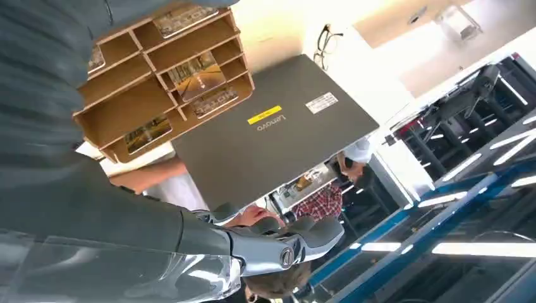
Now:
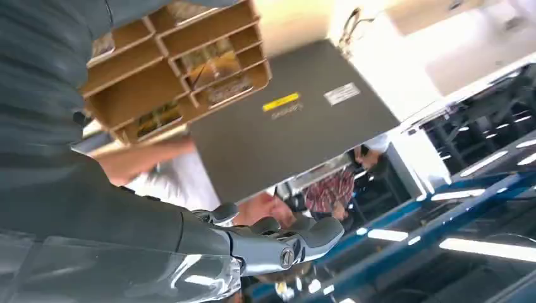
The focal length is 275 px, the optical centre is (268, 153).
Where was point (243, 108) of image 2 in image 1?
[229, 124]
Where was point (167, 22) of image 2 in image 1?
[155, 36]
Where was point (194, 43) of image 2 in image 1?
[180, 58]
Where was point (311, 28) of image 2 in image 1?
[287, 44]
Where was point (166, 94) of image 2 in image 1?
[154, 110]
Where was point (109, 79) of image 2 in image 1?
[98, 96]
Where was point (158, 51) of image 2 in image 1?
[147, 66]
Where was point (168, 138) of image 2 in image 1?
[154, 162]
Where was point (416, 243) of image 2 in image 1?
[410, 252]
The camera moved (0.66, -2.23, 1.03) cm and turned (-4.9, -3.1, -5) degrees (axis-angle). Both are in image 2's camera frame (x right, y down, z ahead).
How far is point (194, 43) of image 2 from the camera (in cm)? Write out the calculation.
In image 1: (180, 58)
Lens distortion: small
With the camera's turn undone = (180, 58) rotated by (4.9, 3.1, 5) degrees = (203, 26)
Shift in y = 26 − 43 = -17 px
Pixels from centre = 26 − 153 = -127 px
Depth = (focal length × move down − pixels from centre × move ahead) ÷ shift = (275 × (-2.23) − (-127) × 1.03) ÷ (-17) = (-613.25 − (-130.81)) ÷ (-17) = -482.44 ÷ (-17) = 28.4 cm
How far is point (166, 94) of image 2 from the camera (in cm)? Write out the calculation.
In image 1: (154, 110)
Lens distortion: small
With the camera's turn undone = (154, 110) rotated by (4.9, 3.1, 5) degrees = (174, 77)
Shift in y = 77 − 94 = -17 px
Pixels from centre = 77 − 153 = -76 px
Depth = (focal length × move down − pixels from centre × move ahead) ÷ shift = (275 × (-2.23) − (-76) × 1.03) ÷ (-17) = (-613.25 − (-78.28)) ÷ (-17) = -534.97 ÷ (-17) = 31.5 cm
